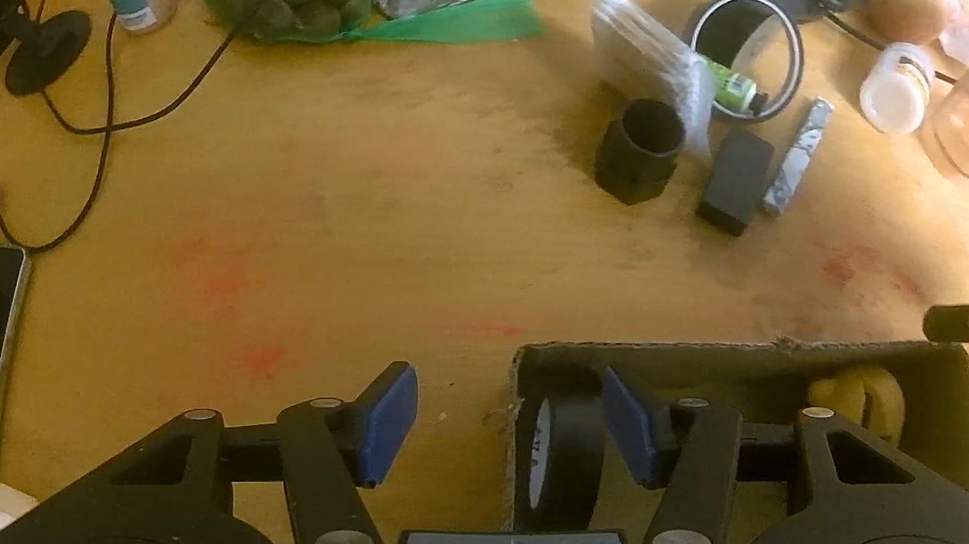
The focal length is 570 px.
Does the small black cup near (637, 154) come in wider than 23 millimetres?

Yes

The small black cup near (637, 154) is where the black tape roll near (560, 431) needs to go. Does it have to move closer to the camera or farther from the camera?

Farther

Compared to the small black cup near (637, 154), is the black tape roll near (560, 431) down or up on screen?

Down

